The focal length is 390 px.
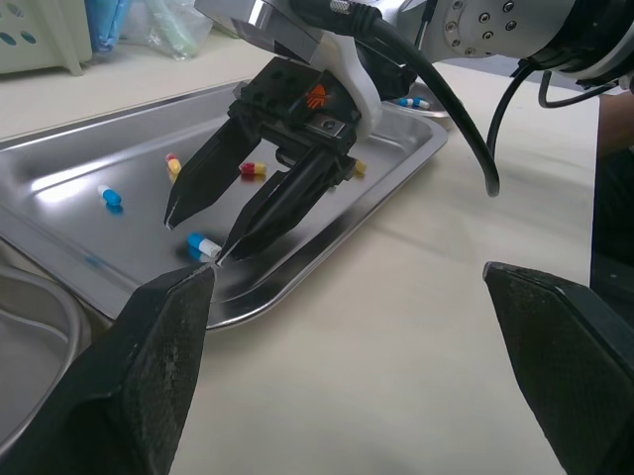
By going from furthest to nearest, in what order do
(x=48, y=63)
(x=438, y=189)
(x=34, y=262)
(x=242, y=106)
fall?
(x=48, y=63), (x=438, y=189), (x=242, y=106), (x=34, y=262)

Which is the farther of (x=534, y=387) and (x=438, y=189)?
(x=438, y=189)

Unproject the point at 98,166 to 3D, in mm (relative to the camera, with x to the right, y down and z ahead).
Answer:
(-144, -45, 251)

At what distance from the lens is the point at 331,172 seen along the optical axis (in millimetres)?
190

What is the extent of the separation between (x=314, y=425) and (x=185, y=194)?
0.420ft

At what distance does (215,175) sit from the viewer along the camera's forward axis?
20.9 cm

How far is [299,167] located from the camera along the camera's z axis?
0.589 ft

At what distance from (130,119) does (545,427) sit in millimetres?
293

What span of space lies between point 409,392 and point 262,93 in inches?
5.86

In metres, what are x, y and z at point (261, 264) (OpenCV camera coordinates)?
(-0.030, 0.015, 0.199)

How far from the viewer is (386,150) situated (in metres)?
0.332

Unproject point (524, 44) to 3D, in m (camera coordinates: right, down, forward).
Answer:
(0.113, -0.107, 0.214)

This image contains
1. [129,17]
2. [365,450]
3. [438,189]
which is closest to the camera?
[365,450]

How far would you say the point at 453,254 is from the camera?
0.217 metres

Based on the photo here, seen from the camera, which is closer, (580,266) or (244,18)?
(244,18)

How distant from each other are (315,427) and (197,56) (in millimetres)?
528

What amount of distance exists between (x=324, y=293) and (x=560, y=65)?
7.70 inches

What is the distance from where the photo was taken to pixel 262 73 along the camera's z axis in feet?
0.643

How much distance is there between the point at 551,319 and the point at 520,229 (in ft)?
0.628

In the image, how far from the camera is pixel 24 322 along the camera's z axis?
142 millimetres

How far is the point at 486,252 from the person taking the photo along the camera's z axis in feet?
0.730

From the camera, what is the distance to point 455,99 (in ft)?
0.489

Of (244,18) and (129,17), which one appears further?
(129,17)
